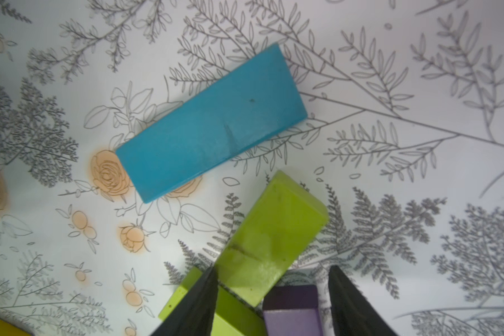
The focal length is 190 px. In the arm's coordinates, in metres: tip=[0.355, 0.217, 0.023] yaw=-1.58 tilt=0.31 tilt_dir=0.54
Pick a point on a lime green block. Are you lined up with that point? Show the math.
Lime green block: at (287, 217)
Where the gripper would land: (271, 276)
Error right in the image ≈ 0.008 m
Error up in the image ≈ 0.032 m
Image right, in the arm's axes = (cos(yaw), sin(yaw)) = (cos(-1.58), sin(-1.58)) = (-0.009, -1.000)
Image up, in the arm's axes = (-sin(yaw), cos(yaw)) = (1.000, -0.009)
Move = error right × image right + error up × image up = 0.008 × (-0.009, -1.000) + 0.032 × (1.000, -0.009) = (0.032, -0.008) m
Target = tip + move = (0.355, 0.217) + (0.032, -0.008) = (0.387, 0.209) m
Length of the move = √(0.032² + (-0.008)²) = 0.033 m
Lined up (within 0.02 m)? 0.033 ≥ 0.02, so no
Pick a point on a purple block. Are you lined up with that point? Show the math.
Purple block: at (291, 302)
Where the gripper would land: (271, 276)
Error right in the image ≈ 0.010 m
Error up in the image ≈ -0.014 m
Image right, in the arm's axes = (cos(yaw), sin(yaw)) = (cos(-1.58), sin(-1.58)) = (-0.009, -1.000)
Image up, in the arm's axes = (-sin(yaw), cos(yaw)) = (1.000, -0.009)
Move = error right × image right + error up × image up = 0.010 × (-0.009, -1.000) + (-0.014) × (1.000, -0.009) = (-0.014, -0.010) m
Target = tip + move = (0.355, 0.217) + (-0.014, -0.010) = (0.341, 0.207) m
Length of the move = √((-0.014)² + (-0.010)²) = 0.017 m
Lined up (within 0.02 m)? 0.017 < 0.02, so yes
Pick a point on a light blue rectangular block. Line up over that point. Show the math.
Light blue rectangular block: at (249, 105)
Where the gripper would land: (271, 276)
Error right in the image ≈ -0.009 m
Error up in the image ≈ 0.077 m
Image right, in the arm's axes = (cos(yaw), sin(yaw)) = (cos(-1.58), sin(-1.58)) = (-0.009, -1.000)
Image up, in the arm's axes = (-sin(yaw), cos(yaw)) = (1.000, -0.009)
Move = error right × image right + error up × image up = -0.009 × (-0.009, -1.000) + 0.077 × (1.000, -0.009) = (0.077, 0.008) m
Target = tip + move = (0.355, 0.217) + (0.077, 0.008) = (0.432, 0.225) m
Length of the move = √(0.077² + 0.008²) = 0.077 m
Lined up already (within 0.02 m)? 0.077 ≥ 0.02, so no
